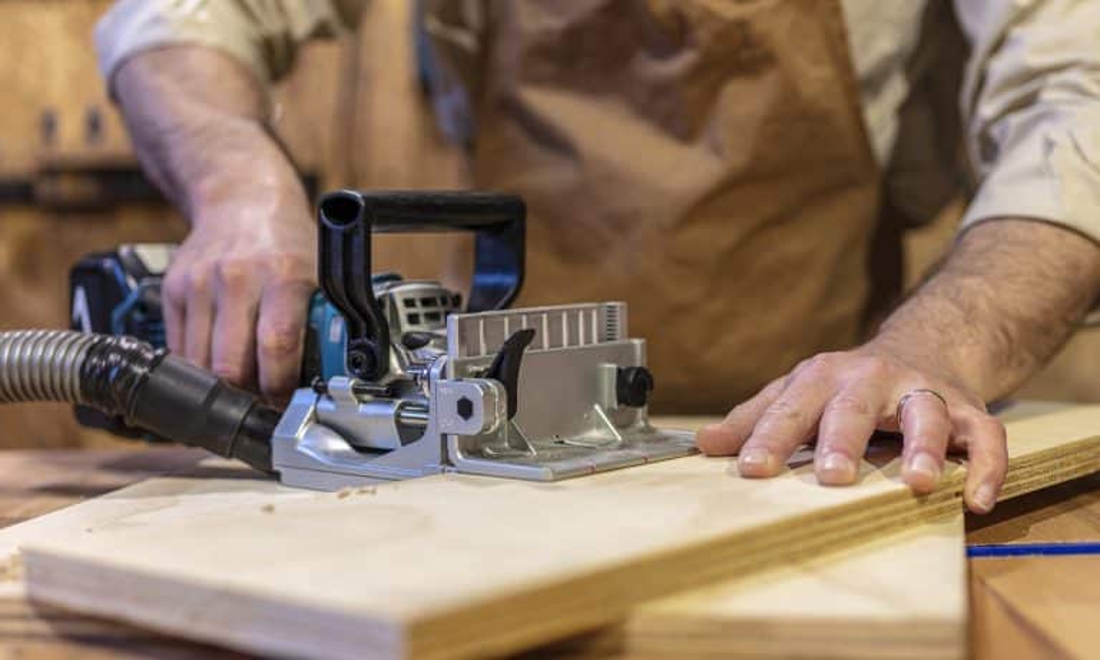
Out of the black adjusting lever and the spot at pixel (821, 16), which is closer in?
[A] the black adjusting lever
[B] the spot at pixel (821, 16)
A
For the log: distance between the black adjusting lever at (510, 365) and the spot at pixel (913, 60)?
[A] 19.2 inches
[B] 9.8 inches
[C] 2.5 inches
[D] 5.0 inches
A
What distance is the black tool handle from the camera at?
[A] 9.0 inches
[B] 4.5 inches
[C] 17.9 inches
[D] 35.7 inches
D
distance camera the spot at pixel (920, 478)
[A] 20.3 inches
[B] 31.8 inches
B
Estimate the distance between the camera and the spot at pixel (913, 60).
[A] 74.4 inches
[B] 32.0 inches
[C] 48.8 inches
C
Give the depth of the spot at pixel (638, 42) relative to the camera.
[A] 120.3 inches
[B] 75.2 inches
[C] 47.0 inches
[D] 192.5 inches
C
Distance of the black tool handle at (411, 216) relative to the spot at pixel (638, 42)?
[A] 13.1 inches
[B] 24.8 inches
A
